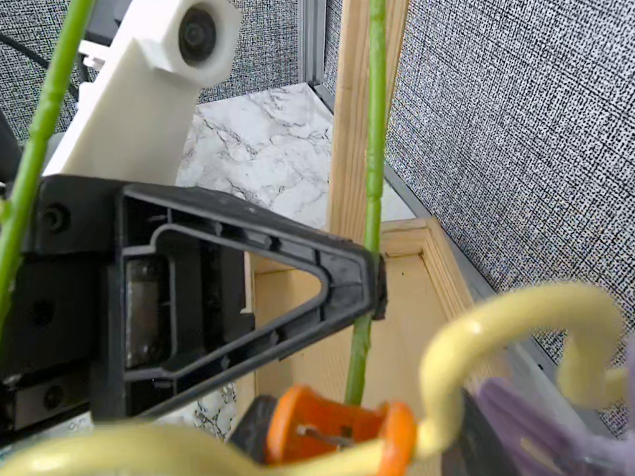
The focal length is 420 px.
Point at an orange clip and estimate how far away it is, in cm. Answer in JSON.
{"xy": [296, 437], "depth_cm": 8.2}
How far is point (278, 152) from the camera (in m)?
0.68
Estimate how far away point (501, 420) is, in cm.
9.4
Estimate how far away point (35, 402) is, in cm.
11.3
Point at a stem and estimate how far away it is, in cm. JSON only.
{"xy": [14, 212], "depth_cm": 10.1}
